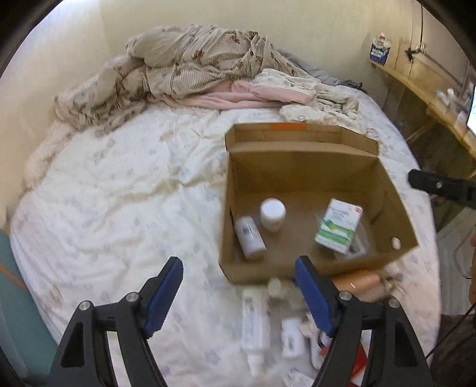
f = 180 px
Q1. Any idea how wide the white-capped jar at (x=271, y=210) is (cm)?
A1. around 3.9 cm

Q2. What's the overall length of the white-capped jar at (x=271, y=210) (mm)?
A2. around 55 mm

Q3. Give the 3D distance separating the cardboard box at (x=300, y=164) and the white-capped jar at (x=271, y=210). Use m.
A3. around 0.099 m

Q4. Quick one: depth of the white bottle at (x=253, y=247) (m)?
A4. around 0.256 m

